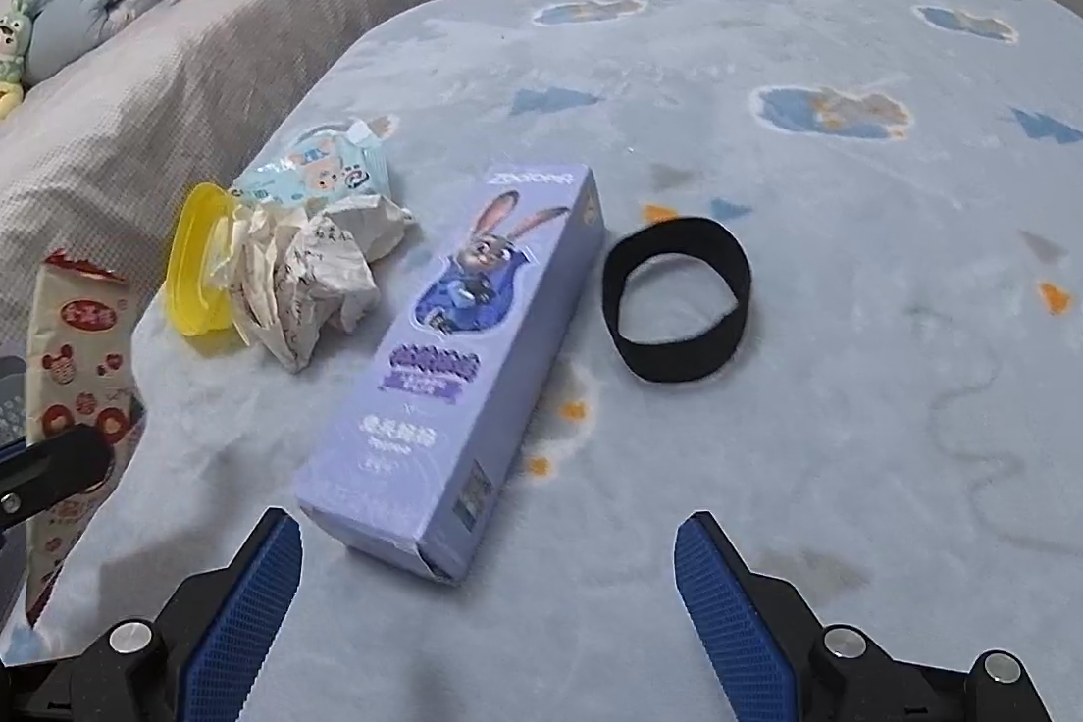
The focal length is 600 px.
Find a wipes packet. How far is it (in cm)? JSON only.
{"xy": [318, 176], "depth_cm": 28.3}
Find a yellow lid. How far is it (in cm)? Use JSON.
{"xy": [193, 269], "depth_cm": 29.0}
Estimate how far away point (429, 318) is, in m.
0.188
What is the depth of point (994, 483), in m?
0.128
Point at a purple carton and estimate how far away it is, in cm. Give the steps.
Location: (470, 351)
Endpoints: (392, 325), (543, 389)
Apparent size = sqrt((543 - 392)**2 + (389 - 325)**2) = 164 px
True size ~ 5.2 cm
Distance = focal length * true size / apparent size = 600 * 5.2 / 164 = 19.0 cm
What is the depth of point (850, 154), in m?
0.227
